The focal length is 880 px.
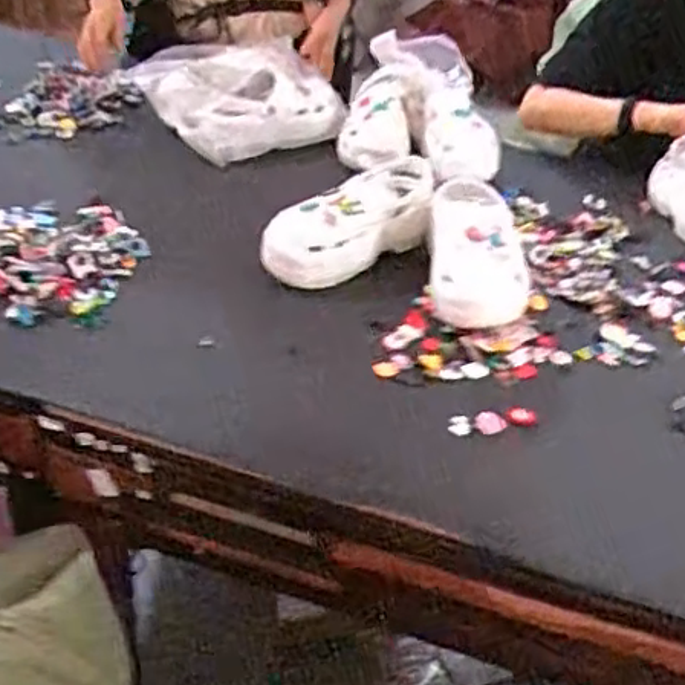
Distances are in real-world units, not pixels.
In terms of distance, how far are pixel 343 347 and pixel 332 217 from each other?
17.4cm

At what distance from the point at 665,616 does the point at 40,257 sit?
824mm

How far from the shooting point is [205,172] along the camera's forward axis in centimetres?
154.7

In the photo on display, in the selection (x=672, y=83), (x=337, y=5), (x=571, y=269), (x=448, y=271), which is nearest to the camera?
(x=448, y=271)

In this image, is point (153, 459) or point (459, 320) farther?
point (459, 320)

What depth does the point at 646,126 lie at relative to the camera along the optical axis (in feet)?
4.627

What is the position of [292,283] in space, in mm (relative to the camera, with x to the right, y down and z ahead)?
(-62, -74, 1114)

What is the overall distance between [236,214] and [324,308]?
1.821ft

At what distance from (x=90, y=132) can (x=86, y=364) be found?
0.643 metres

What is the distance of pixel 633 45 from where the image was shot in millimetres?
1507

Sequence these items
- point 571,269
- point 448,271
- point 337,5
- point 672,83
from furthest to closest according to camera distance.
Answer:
point 337,5 > point 672,83 > point 571,269 > point 448,271

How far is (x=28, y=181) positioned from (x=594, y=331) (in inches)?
41.11

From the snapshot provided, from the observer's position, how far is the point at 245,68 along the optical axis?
59.72 inches

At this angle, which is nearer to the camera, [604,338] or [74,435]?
[74,435]

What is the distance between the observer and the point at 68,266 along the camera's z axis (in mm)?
1104

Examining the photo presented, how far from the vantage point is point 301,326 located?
1.079m

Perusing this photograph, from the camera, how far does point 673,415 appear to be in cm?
93.5

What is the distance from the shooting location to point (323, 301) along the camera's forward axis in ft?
3.659

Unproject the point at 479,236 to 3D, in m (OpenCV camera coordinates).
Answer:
(0.161, -0.125, 1.036)

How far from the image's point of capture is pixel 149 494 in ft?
3.028

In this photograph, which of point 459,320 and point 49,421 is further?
point 459,320

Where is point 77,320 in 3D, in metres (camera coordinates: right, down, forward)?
(-0.313, -0.026, 1.052)

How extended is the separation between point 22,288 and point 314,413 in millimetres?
400
